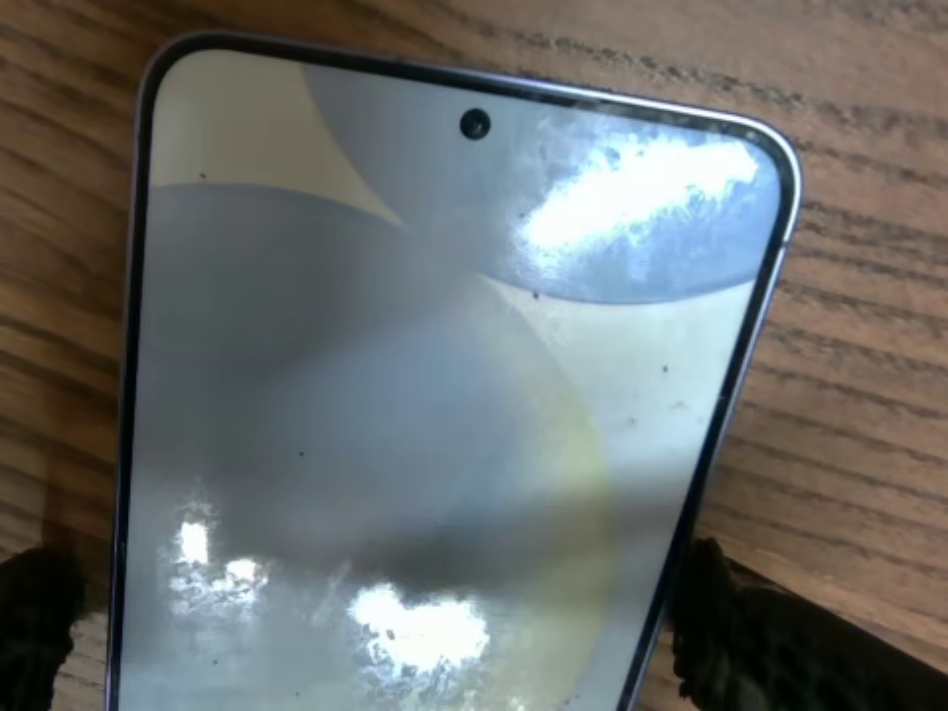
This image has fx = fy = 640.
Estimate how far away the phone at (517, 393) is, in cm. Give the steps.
True size ≈ 8.4 cm
Edge pixels: (126, 368), (729, 407)
Size in pixels = √((729 − 126)² + (407 − 368)²) = 604 px
Depth = focal length × true size ÷ size in pixels = 640 × 8.4 ÷ 604 = 8.9 cm
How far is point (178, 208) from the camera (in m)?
0.08
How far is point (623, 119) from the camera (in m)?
0.08
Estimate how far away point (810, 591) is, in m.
0.10
